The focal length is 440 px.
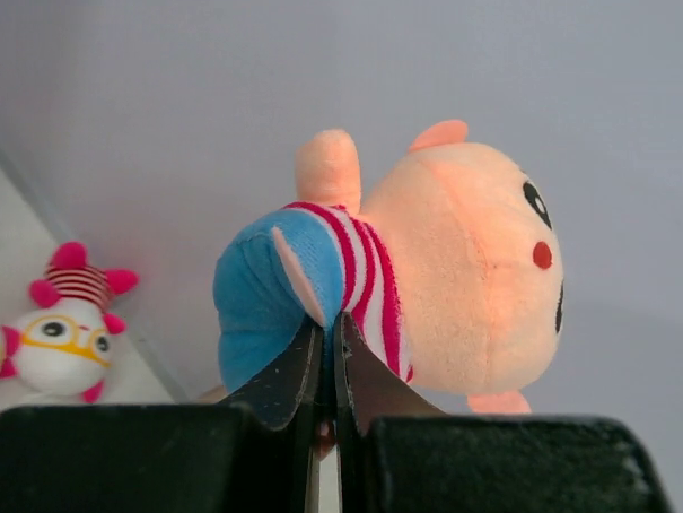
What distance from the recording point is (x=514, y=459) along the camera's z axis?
0.032 metres

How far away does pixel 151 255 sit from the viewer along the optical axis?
2.098ft

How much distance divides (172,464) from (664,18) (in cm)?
49.1

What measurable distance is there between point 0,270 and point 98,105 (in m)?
0.253

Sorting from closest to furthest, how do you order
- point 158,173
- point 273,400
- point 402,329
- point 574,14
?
point 273,400 → point 402,329 → point 574,14 → point 158,173

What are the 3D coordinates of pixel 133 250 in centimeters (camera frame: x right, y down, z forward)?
(-30.6, -0.9, 64.8)

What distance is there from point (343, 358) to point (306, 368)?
1.0cm

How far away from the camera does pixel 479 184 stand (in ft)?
0.584

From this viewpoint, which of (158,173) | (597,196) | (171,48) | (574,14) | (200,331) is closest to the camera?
(574,14)

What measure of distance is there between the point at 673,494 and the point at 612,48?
503 mm

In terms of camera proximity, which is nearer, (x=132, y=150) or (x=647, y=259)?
(x=647, y=259)

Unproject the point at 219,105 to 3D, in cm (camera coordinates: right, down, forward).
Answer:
(-14.6, -18.1, 53.1)

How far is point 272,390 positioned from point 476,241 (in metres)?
0.109

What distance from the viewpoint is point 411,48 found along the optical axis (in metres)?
0.442

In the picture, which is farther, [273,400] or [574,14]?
[574,14]

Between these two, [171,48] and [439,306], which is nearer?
[439,306]

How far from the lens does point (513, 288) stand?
0.170 metres

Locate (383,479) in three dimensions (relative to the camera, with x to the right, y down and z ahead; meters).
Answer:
(0.003, 0.016, 0.031)

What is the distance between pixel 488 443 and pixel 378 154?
1.552 ft

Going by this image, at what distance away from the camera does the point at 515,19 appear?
0.405 metres

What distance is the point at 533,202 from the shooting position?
187mm

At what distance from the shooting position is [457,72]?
435 millimetres

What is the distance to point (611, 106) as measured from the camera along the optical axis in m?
0.403
